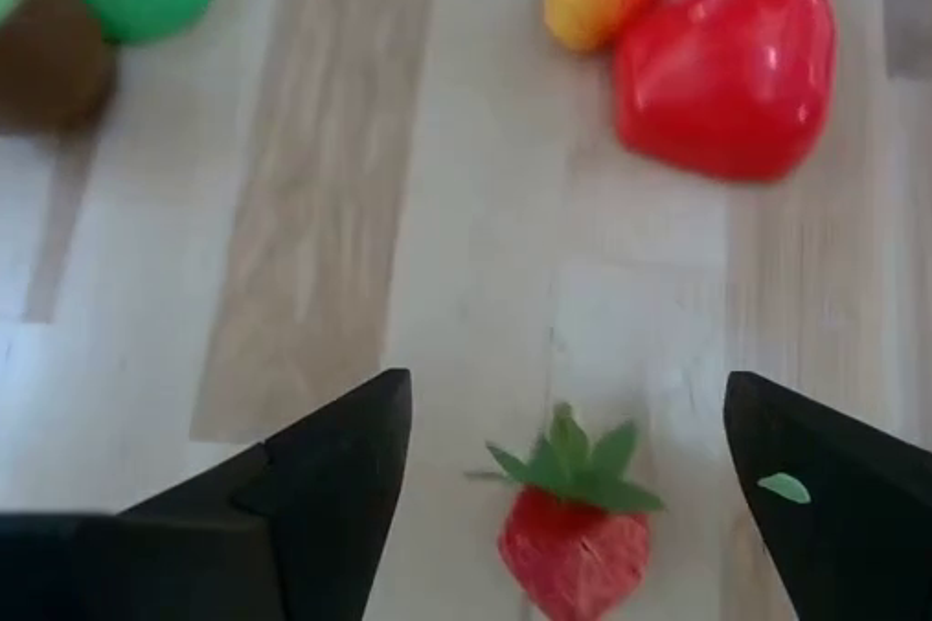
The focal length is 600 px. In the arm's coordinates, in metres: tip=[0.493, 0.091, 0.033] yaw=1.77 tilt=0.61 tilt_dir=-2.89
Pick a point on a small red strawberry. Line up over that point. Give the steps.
Small red strawberry: pixel (568, 530)
Where the gripper would land: (563, 408)
Error right in the picture ≈ 0.000 m
Error up in the picture ≈ -0.025 m
Picture right, in the arm's axes = (cos(yaw), sin(yaw)) = (cos(1.77), sin(1.77)) = (-0.198, 0.980)
Picture up, in the arm's axes = (-sin(yaw), cos(yaw)) = (-0.980, -0.198)
Move = error right * picture right + error up * picture up = 0.000 * (-0.198, 0.980) + (-0.025) * (-0.980, -0.198) = (0.025, 0.005) m
Goal = tip + move = (0.493, 0.091) + (0.025, 0.005) = (0.518, 0.096) m
Distance to move = sqrt(0.025^2 + 0.005^2) = 0.025 m
Lined up before the move (within 0.02 m)? 0.025 >= 0.02, so no
